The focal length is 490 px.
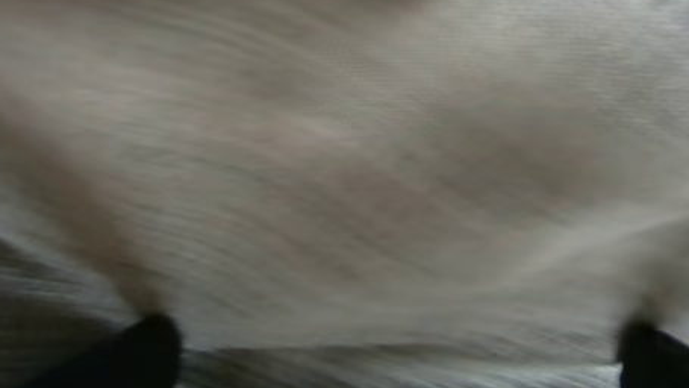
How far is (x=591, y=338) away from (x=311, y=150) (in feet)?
0.229

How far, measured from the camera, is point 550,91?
0.187ft

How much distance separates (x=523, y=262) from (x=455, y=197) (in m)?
0.020

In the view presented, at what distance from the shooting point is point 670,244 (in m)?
0.074

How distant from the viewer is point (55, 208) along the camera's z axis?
79 mm

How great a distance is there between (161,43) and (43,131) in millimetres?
23

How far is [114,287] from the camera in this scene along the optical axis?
92mm

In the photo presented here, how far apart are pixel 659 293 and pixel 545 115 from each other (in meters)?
0.048

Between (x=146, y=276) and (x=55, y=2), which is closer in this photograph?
(x=55, y=2)

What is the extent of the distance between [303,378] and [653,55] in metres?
0.092

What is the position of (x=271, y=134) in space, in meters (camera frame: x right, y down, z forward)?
(-0.009, -0.008, 0.065)

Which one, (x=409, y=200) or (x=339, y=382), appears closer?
(x=409, y=200)

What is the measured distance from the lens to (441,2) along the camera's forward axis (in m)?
0.051

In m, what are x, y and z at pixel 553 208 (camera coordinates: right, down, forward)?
(0.031, 0.002, 0.071)

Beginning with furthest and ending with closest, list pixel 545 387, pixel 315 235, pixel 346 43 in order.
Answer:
pixel 545 387 > pixel 315 235 > pixel 346 43

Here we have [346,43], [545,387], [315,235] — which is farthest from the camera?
[545,387]

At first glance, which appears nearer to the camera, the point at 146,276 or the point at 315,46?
the point at 315,46

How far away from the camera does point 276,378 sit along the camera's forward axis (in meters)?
0.109

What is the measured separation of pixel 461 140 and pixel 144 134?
0.136ft

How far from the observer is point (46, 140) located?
6.9 centimetres

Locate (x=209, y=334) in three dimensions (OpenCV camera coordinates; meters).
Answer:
(-0.026, 0.027, 0.101)

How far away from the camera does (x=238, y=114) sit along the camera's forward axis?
64 mm

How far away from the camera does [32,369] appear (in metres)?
0.114
